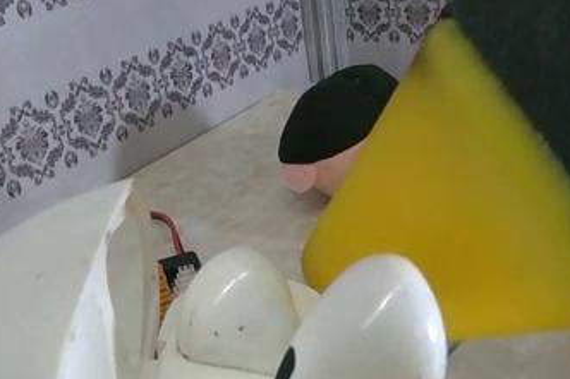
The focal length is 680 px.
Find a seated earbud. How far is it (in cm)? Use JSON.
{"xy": [368, 350], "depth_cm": 5.9}
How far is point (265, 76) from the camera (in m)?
0.777
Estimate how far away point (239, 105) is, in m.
0.754
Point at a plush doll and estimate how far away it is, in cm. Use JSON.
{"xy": [328, 124], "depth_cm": 49.9}
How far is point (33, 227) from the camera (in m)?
0.067
